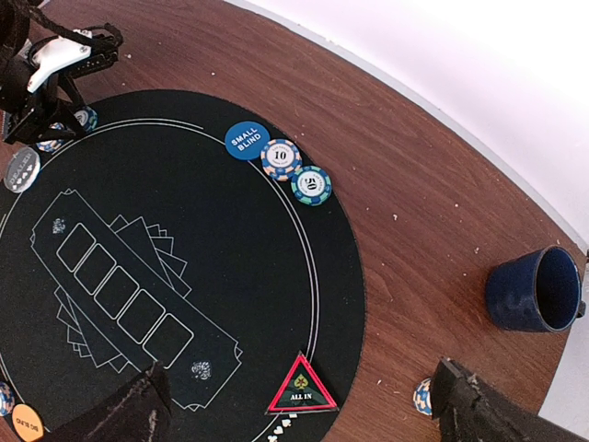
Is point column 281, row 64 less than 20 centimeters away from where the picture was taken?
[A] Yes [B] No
[B] No
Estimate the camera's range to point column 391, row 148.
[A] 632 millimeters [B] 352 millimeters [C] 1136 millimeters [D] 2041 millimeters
[B] 352 millimeters
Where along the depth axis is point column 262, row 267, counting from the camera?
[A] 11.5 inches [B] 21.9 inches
[A] 11.5 inches
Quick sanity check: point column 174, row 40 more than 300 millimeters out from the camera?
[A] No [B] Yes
[B] Yes
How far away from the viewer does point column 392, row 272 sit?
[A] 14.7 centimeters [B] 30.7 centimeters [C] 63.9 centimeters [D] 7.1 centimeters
[B] 30.7 centimeters
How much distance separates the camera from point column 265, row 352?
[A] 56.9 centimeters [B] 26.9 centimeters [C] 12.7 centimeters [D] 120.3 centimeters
[B] 26.9 centimeters
